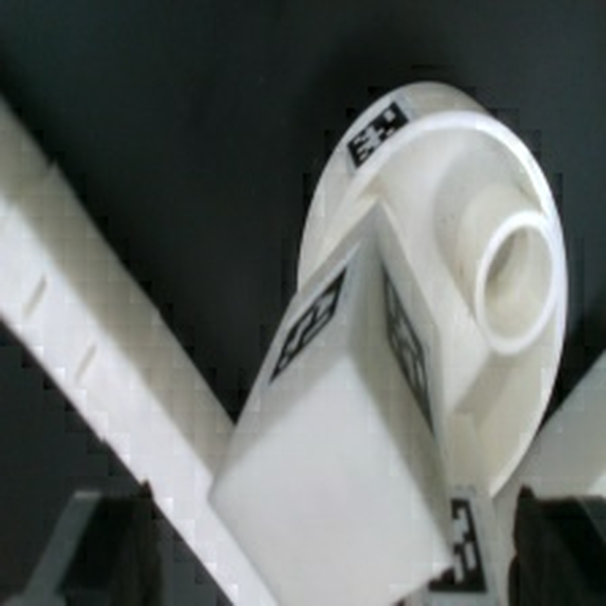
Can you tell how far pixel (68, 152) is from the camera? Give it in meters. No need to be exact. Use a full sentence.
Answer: The picture puts pixel (68, 152) at a depth of 0.16 metres.
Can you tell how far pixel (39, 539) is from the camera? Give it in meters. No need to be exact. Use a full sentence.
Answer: The estimated depth of pixel (39, 539) from the camera is 0.20 metres.
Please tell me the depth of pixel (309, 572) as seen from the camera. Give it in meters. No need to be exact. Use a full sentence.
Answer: The z-distance from the camera to pixel (309, 572) is 0.09 metres.
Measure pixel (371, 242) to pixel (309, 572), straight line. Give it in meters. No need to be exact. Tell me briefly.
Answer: Straight-line distance, pixel (371, 242) to pixel (309, 572): 0.05 metres.
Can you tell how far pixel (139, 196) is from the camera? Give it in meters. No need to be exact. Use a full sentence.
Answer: Pixel (139, 196) sits 0.17 metres from the camera.
